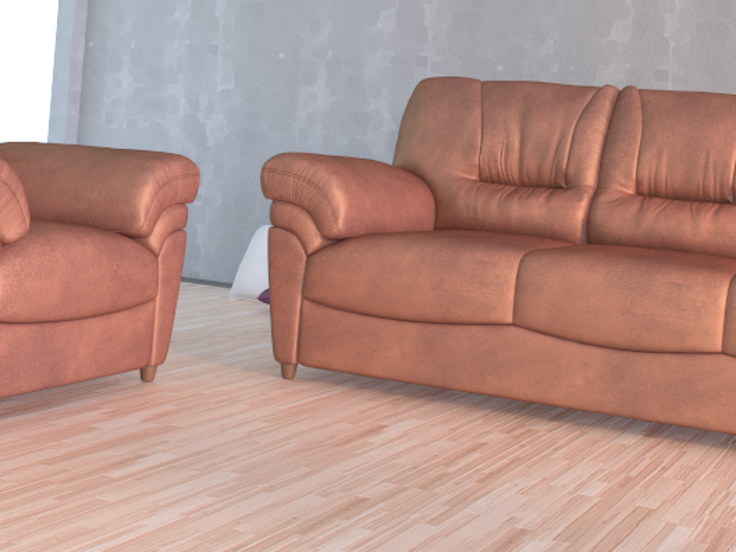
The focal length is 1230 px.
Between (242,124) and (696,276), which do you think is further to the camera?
(242,124)

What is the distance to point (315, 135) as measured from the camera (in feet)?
18.0

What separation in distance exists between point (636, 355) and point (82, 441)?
1359 millimetres

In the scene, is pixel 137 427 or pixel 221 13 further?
pixel 221 13

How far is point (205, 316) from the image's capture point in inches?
188

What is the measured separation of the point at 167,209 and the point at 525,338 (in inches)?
40.3

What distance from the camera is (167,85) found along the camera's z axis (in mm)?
5832

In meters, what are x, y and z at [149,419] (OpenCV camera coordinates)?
(-0.51, 0.34, 3.02)

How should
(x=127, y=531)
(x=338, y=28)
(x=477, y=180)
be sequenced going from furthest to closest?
(x=338, y=28) > (x=477, y=180) > (x=127, y=531)

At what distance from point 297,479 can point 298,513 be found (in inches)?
9.3

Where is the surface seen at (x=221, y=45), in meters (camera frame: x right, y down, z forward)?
(-0.67, -1.06, 5.69)

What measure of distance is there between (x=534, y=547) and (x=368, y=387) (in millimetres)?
1416

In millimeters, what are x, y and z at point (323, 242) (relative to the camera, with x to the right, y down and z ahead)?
(-125, -96, 3555)

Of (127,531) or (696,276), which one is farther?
(696,276)

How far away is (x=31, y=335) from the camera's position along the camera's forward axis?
296 cm

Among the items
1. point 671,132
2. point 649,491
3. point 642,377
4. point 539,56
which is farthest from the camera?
point 539,56

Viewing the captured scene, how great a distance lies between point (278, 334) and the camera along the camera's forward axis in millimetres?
3602

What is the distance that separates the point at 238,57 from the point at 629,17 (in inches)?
72.1

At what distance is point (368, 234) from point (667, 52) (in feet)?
5.92

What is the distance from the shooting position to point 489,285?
330 centimetres

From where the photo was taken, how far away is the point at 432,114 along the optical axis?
13.6ft

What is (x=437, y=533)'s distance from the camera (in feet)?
7.45

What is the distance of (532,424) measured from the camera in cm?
324
